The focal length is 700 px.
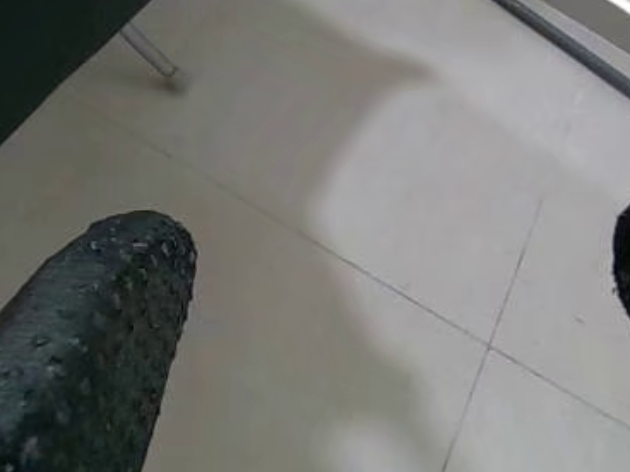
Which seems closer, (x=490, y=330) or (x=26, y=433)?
(x=26, y=433)

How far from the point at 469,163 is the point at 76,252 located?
3.003 ft

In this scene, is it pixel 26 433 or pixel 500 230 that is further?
pixel 500 230

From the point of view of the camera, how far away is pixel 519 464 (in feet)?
2.699

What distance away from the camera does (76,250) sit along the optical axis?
3.30 inches

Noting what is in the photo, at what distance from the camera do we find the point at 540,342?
885 mm

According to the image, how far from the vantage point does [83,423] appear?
6.8cm

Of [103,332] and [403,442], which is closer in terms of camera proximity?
[103,332]

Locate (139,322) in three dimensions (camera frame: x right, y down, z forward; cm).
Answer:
(-2.0, 1.0, 8.2)

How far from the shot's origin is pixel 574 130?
1.028m

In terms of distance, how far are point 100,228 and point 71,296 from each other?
0.67 inches

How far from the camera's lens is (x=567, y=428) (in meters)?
0.854

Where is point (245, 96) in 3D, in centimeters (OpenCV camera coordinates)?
(-9.2, -18.7, 90.6)

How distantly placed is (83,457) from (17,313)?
1.6 centimetres

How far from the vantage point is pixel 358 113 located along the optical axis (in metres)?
0.941

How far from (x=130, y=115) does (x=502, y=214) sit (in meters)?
0.507

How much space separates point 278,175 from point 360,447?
340mm

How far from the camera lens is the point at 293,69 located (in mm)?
938

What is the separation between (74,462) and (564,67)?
113.3 centimetres

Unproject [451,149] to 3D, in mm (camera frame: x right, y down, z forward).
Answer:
(191, -124, 959)

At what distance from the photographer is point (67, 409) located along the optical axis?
0.066m
